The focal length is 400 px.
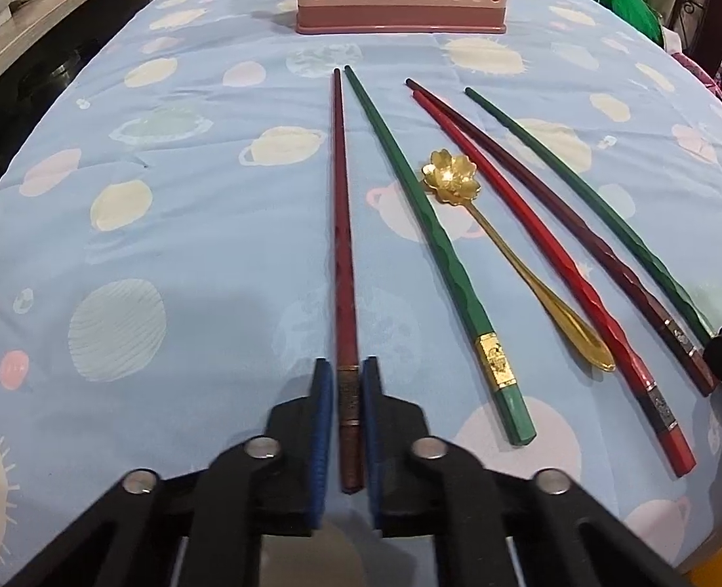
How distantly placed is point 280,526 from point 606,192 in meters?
0.208

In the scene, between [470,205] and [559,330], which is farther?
[470,205]

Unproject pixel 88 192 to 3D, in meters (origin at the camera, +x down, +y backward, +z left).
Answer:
(-0.052, -0.177, 0.147)

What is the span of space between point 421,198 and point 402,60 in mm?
143

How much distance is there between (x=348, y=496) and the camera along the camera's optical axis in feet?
0.363

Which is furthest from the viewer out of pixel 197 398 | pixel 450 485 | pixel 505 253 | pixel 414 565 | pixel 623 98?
pixel 623 98

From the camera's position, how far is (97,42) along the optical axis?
0.488m

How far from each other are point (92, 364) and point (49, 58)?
60.9 centimetres

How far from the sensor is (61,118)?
0.222 metres

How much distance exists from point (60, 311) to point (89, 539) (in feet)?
0.413

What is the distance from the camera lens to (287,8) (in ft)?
1.036

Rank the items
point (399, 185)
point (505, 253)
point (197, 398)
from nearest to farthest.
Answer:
point (197, 398) → point (505, 253) → point (399, 185)

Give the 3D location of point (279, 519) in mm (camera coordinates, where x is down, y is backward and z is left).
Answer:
(44, -68, 15)

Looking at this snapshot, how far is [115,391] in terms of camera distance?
124mm

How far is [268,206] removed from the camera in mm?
170

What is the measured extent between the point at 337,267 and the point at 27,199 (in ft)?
0.647

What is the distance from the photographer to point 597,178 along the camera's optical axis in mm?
186

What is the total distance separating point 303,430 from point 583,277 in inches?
4.91

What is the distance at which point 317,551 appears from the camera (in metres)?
0.101

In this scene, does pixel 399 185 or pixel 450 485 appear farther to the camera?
pixel 399 185

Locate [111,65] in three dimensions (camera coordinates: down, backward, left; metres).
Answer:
(-0.198, -0.264, 0.221)

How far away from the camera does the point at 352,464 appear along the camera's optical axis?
0.114 metres

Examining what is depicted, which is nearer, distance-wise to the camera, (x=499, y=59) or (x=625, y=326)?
(x=625, y=326)
